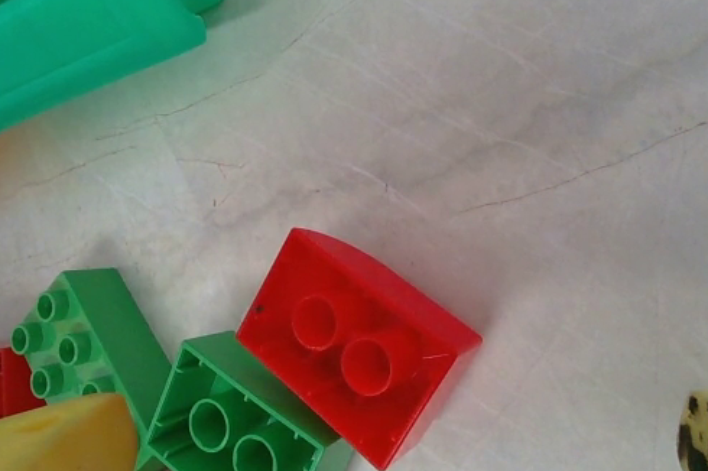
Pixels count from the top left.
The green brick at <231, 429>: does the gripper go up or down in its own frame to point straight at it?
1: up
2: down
2
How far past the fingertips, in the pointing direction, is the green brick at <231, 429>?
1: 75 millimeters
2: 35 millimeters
2
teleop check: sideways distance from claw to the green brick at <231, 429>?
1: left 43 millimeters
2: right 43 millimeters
1
